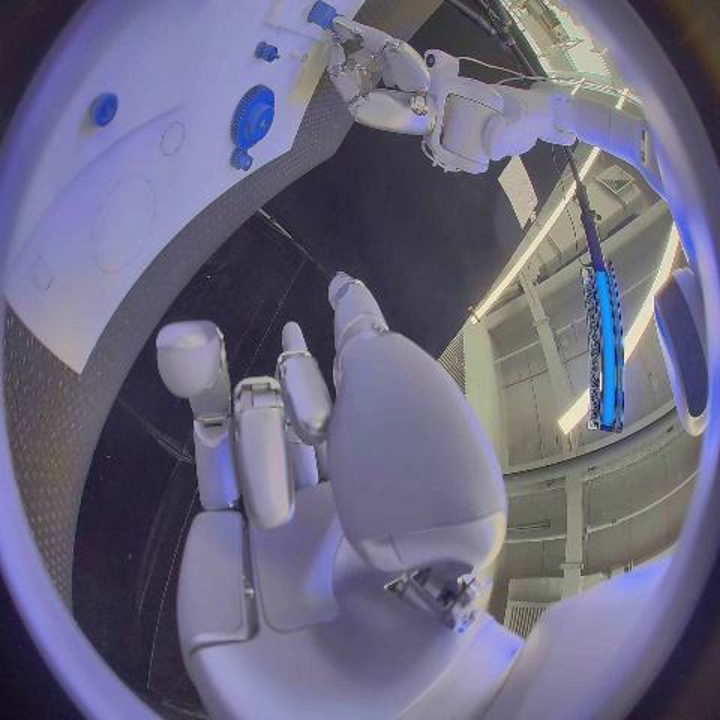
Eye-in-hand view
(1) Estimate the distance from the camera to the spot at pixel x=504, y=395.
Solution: 240 centimetres.
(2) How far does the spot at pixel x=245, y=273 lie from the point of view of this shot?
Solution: 69 centimetres.
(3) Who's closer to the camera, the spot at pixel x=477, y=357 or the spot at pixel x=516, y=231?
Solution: The spot at pixel x=516, y=231.
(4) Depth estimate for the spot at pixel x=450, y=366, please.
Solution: 178 centimetres.
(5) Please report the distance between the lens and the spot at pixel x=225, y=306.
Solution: 64 centimetres.
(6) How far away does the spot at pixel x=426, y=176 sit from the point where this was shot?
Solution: 76 centimetres.
